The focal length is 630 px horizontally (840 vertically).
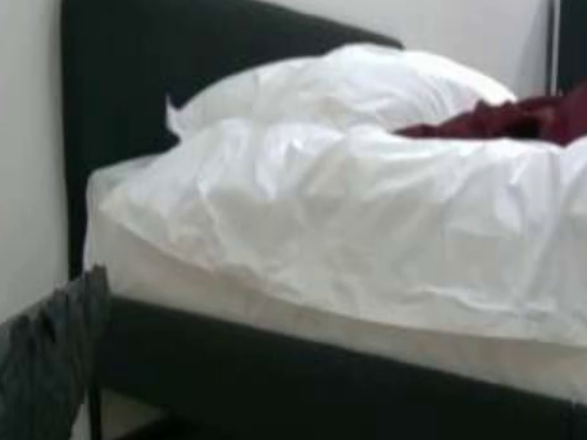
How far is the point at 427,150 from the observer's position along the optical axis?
0.846 m

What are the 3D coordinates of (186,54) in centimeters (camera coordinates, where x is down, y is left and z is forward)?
(-27.2, 23.6, 142.6)

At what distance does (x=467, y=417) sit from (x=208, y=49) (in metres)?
0.945

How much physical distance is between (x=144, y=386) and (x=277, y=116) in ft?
1.504

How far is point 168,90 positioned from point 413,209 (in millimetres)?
746

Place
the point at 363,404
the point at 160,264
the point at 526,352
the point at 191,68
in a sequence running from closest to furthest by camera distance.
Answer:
the point at 526,352
the point at 363,404
the point at 160,264
the point at 191,68

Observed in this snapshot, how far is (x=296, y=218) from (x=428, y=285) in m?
0.220

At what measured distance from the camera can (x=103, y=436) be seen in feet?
4.340

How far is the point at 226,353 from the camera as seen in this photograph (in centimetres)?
101.6

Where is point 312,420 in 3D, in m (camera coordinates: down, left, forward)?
(0.227, -0.029, 0.924)

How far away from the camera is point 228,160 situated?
3.399 ft

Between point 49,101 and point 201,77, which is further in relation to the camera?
point 201,77

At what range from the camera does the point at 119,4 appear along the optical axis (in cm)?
129.7

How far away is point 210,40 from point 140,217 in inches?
19.92

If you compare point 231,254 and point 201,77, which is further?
point 201,77

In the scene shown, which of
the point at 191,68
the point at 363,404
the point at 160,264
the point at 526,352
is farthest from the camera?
the point at 191,68

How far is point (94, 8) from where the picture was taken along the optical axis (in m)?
1.255

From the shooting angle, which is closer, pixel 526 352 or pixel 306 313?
pixel 526 352

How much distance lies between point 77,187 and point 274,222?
20.29 inches

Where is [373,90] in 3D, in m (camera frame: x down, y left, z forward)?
(-0.187, -0.158, 1.237)

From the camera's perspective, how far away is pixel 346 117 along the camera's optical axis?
1.168m

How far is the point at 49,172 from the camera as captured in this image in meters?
1.228

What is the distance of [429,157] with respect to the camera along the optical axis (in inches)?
32.81
